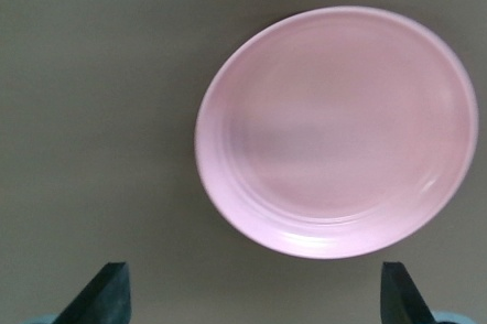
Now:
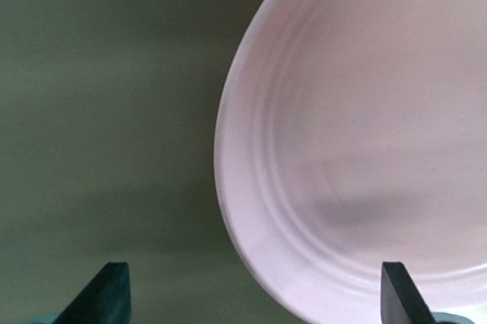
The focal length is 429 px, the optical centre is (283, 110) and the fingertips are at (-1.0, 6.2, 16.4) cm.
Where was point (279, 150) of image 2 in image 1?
[233, 147]
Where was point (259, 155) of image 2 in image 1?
[222, 149]
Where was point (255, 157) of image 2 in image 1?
[219, 149]
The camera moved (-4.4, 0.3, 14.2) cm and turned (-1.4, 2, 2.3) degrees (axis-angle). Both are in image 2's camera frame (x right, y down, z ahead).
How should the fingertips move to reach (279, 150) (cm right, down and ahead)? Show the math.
Same point in image 1: (233, 147)
Lens distortion: small
Without the rotation = (233, 147) rotated by (1.4, -2, -2.3) degrees = (219, 139)
Shift in x = 219 - 279 = -60 px
Pixels from centre = 219 - 283 = -64 px
Depth = (focal length × move right - pixels from centre × move ahead) / shift = (429 × (-4.4) - (-64) × 14.2) / (-60) = (-1887.6 - (-908.8)) / (-60) = -978.8 / (-60) = 16.3 cm
Right of the camera = (x - centre x) × depth / focal length = (279 - 283) × 16.3 / 429 = -0.2 cm
Down from the camera = (y - centre y) × depth / focal length = (150 - 110) × 16.3 / 429 = 1.5 cm
Offset = (right, down, depth) - fingertips = (-0.2, 1.5, 16.3) - (-1.0, 6.2, 16.4) = (0.8, -4.7, -0.1) cm
Would the fingertips close on that exact spot? no
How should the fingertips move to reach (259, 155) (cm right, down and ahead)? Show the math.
Same point in image 1: (222, 149)
Lens distortion: small
Without the rotation = (222, 149) rotated by (1.4, -2, -2.3) degrees = (208, 141)
Shift in x = 208 - 259 = -51 px
Pixels from centre = 208 - 283 = -75 px
Depth = (focal length × move right - pixels from centre × move ahead) / shift = (429 × (-4.4) - (-75) × 14.2) / (-51) = (-1887.6 - (-1065)) / (-51) = -822.6 / (-51) = 16.1 cm
Right of the camera = (x - centre x) × depth / focal length = (259 - 283) × 16.1 / 429 = -0.9 cm
Down from the camera = (y - centre y) × depth / focal length = (155 - 110) × 16.1 / 429 = 1.7 cm
Offset = (right, down, depth) - fingertips = (-0.9, 1.7, 16.1) - (-1.0, 6.2, 16.4) = (0.1, -4.5, -0.3) cm
Would the fingertips close on that exact spot? no
